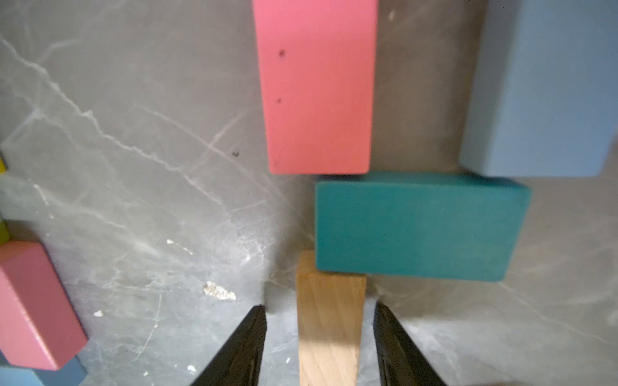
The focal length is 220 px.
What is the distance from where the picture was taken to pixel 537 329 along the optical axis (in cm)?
9.2

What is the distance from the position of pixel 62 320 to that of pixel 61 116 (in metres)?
0.099

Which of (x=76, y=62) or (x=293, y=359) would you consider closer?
(x=76, y=62)

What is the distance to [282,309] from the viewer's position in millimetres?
102

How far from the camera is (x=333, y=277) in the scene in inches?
3.00

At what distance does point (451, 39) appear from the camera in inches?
2.48

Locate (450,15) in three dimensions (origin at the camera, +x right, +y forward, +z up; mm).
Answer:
(38, 61, 47)

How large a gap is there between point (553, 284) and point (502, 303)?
1.9 cm

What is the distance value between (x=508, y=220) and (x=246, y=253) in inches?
3.66

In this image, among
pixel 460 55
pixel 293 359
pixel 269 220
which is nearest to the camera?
pixel 460 55

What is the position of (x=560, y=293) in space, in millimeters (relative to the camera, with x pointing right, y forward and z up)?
(97, 86, -37)

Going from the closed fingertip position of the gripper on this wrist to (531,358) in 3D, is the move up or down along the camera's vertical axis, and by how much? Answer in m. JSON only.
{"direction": "down", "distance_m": 0.018}

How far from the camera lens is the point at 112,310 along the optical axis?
11.3cm

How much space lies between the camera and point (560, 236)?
0.079 meters

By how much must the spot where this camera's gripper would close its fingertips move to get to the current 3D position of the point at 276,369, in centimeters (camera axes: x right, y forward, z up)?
(-2.2, 2.1, -3.7)

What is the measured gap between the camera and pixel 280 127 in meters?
0.060

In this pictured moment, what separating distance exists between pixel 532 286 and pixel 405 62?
94 millimetres

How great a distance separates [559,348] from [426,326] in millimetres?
57

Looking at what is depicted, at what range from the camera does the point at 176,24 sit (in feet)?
0.223

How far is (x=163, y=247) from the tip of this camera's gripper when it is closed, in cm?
7.4

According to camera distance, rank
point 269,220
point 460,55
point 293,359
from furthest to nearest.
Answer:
point 293,359, point 269,220, point 460,55

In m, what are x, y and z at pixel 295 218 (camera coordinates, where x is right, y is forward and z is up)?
(-0.008, 0.086, -0.009)

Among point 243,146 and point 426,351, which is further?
point 426,351

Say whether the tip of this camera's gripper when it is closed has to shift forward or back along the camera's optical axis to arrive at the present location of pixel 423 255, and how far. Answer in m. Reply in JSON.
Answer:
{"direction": "back", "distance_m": 0.025}

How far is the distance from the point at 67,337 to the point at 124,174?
9.8 cm

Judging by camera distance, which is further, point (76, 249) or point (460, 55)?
point (76, 249)

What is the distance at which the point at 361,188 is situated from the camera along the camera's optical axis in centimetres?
6.5
